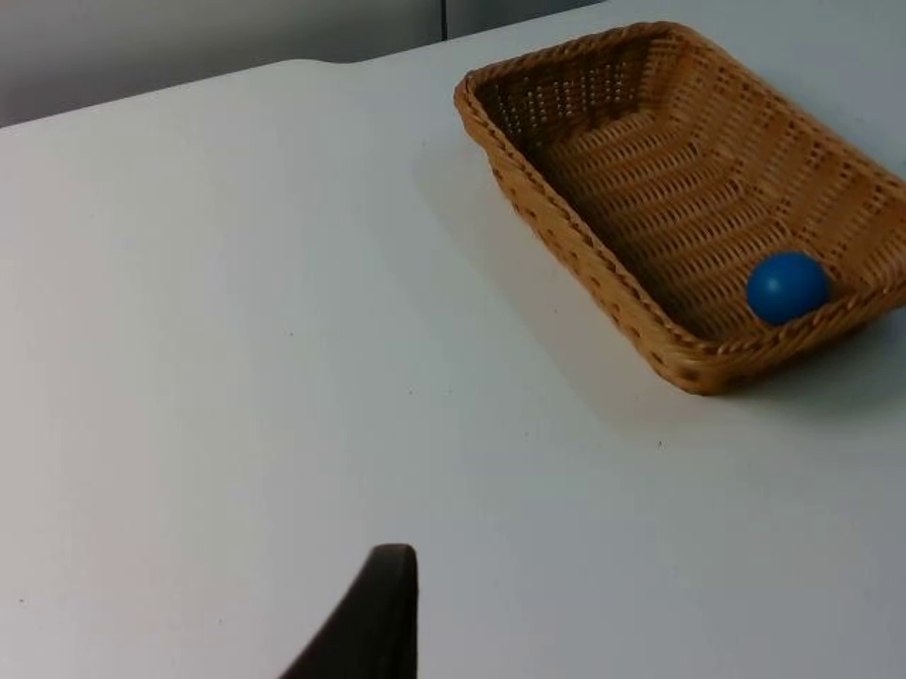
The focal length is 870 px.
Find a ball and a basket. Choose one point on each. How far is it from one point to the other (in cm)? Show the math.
Ball: pixel (786, 286), depth ≈ 47.6 cm
Basket: pixel (681, 183), depth ≈ 59.0 cm
Difference across the image ≈ 8.4 cm
Depth difference = 59.0 - 47.6 = 11.4 cm
Distance = sqrt(difference across the image^2 + depth difference^2) = sqrt(8.4^2 + 11.4^2) = 14.2 cm
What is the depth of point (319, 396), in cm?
49.0
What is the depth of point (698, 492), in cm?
44.4
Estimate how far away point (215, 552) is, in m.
0.43
